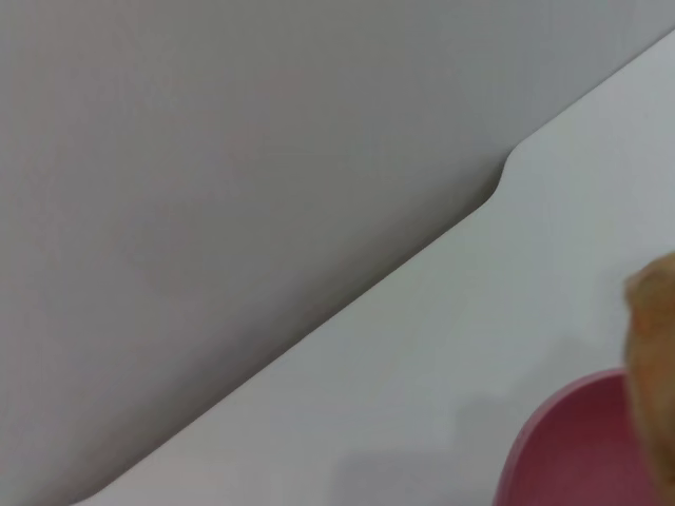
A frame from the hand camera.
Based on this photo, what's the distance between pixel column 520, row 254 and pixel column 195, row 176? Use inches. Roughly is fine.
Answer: 8 inches
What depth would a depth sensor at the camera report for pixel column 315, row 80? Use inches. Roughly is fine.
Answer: 13 inches
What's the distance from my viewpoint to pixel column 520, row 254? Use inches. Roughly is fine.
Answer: 16 inches
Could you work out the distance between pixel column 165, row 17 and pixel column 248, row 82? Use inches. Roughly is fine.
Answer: 2 inches
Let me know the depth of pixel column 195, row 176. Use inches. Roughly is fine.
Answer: 12 inches
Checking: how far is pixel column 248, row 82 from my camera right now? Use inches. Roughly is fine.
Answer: 12 inches
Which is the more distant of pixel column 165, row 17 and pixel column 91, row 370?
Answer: Pixel column 91, row 370
